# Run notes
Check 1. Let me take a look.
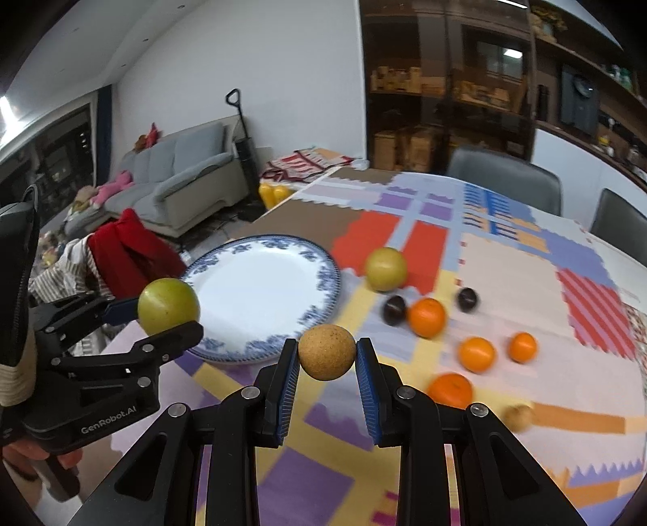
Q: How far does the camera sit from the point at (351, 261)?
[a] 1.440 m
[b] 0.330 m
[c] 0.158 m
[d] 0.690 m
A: b
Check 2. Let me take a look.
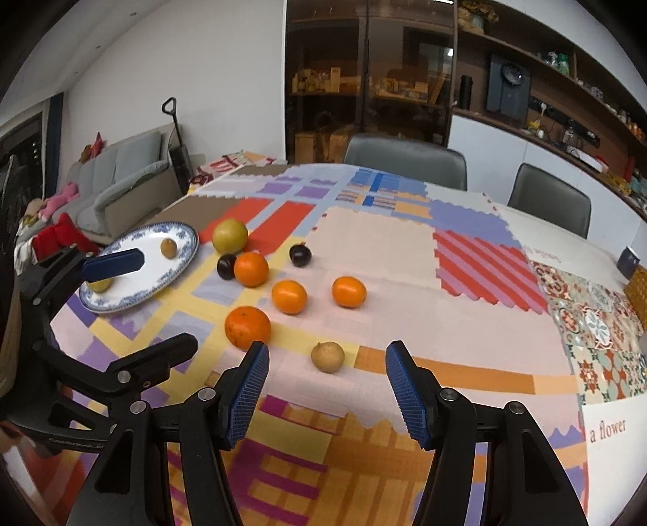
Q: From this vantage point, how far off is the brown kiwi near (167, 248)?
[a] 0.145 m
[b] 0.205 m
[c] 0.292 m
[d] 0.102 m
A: c
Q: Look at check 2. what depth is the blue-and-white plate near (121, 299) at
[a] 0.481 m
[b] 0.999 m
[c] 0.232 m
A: c
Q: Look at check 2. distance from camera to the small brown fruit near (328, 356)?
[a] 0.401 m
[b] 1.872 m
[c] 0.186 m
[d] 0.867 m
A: c
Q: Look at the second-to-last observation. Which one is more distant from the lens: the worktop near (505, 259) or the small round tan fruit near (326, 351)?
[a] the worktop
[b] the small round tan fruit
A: a
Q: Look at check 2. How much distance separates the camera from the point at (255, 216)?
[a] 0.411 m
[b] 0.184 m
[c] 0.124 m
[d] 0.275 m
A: a
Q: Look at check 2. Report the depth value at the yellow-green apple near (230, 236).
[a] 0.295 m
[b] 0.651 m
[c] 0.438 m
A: a
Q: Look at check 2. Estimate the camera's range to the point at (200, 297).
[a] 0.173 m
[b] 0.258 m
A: b
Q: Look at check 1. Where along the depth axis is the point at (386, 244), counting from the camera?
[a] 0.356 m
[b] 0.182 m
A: a
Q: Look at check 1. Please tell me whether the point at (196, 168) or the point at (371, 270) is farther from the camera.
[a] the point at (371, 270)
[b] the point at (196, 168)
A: b
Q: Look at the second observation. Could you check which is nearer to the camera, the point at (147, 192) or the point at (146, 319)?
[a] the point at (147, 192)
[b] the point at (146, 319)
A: b
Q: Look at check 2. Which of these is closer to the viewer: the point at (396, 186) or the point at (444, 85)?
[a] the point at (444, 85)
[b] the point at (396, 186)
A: b
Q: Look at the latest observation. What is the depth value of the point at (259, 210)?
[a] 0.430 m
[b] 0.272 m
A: a
